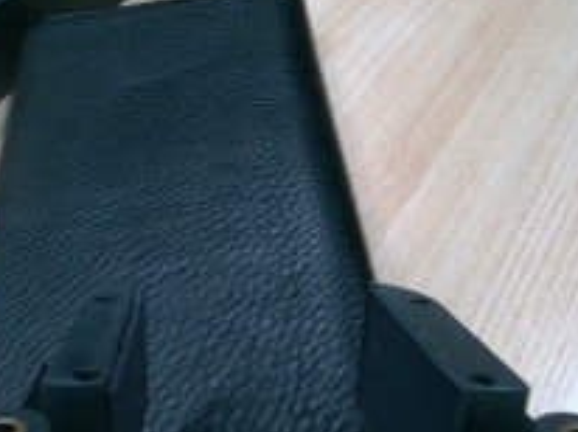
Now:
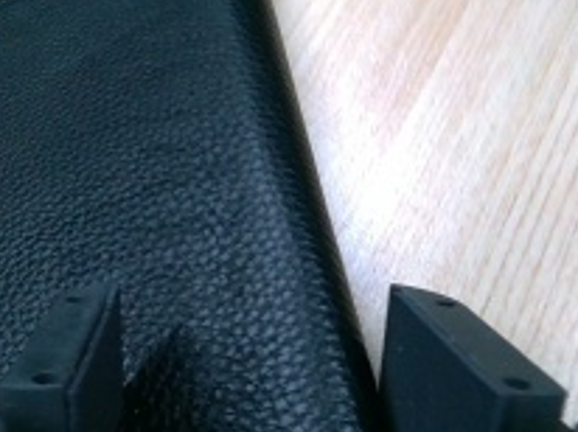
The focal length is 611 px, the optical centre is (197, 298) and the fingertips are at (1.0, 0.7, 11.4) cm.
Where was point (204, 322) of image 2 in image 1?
[248, 324]
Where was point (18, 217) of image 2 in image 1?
[91, 203]
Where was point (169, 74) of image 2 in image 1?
[236, 106]
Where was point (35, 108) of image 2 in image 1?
[108, 113]
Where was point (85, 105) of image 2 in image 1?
[158, 119]
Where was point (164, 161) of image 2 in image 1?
[230, 177]
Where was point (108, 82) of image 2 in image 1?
[179, 103]
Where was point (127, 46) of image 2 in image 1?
[198, 76]
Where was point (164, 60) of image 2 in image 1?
[231, 93]
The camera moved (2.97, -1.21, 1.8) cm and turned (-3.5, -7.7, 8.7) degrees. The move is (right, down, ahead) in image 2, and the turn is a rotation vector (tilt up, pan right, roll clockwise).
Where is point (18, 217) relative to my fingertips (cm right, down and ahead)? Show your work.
Match in image 1: (91, 203)
Lens distortion: small
Without the rotation = (91, 203) rotated by (3.5, 7.7, -8.7) degrees = (157, 177)
Disparity in x = 157 − 18 = 139 px
Pixels from centre = 157 − 197 = -40 px
Depth = (focal length × move right − pixels from centre × move ahead) / disparity = (611 × 2.97 − (-40) × 1.8) / 139 = (1814.67 − (-72)) / 139 = 1886.67 / 139 = 13.6 cm
Right of the camera = (x − centre x) × depth / focal length = (18 − 197) × 13.6 / 611 = -4.0 cm
Down from the camera = (y − centre y) × depth / focal length = (217 − 298) × 13.6 / 611 = -1.8 cm
From the fingertips = (right, down, depth) − fingertips = (-4.0, -1.8, 13.6) − (1.0, 0.7, 11.4) = (-5.0, -2.5, 2.2) cm
Between the fingers? no
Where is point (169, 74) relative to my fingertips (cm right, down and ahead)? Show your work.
Match in image 1: (236, 106)
Lens distortion: small
Without the rotation = (236, 106) rotated by (3.5, 7.7, -8.7) degrees = (287, 51)
Disparity in x = 287 − 169 = 118 px
Pixels from centre = 287 − 197 = 90 px
Depth = (focal length × move right − pixels from centre × move ahead) / disparity = (611 × 2.97 − 90 × 1.8) / 118 = (1814.67 − 162) / 118 = 1652.67 / 118 = 14.0 cm
Right of the camera = (x − centre x) × depth / focal length = (169 − 197) × 14.0 / 611 = -0.6 cm
Down from the camera = (y − centre y) × depth / focal length = (74 − 298) × 14.0 / 611 = -5.1 cm
From the fingertips = (right, down, depth) − fingertips = (-0.6, -5.1, 14.0) − (1.0, 0.7, 11.4) = (-1.6, -5.8, 2.6) cm
Between the fingers? no
